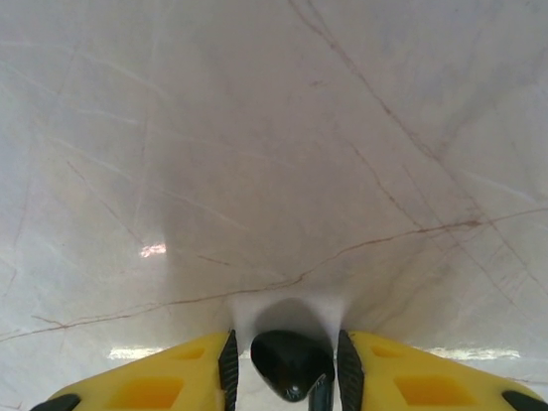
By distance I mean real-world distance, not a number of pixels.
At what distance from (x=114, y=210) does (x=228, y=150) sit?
0.028m

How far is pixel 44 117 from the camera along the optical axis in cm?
7.2

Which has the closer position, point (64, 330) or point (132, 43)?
point (132, 43)

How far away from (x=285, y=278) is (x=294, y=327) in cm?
1.4

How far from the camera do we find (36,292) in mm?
91

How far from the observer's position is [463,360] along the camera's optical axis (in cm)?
9.1

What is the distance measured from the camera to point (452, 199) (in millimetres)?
72

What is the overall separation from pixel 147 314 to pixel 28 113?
4.9cm

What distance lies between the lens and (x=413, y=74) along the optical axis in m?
0.063

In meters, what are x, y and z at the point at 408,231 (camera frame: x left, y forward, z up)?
(-0.026, 0.076, -0.005)

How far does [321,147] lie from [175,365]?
1.91 inches

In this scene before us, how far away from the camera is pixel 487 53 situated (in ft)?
0.199

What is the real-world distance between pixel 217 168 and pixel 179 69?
0.060ft

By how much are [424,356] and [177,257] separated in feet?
0.175

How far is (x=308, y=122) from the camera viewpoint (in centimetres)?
6.8

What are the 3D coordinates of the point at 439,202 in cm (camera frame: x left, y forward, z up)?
(-3.1, 7.3, 0.1)

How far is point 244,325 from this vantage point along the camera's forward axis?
9.1cm

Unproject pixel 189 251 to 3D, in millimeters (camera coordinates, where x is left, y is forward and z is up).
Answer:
(18, 82, -10)

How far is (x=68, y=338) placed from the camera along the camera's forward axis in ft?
0.319

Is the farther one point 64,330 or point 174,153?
point 64,330
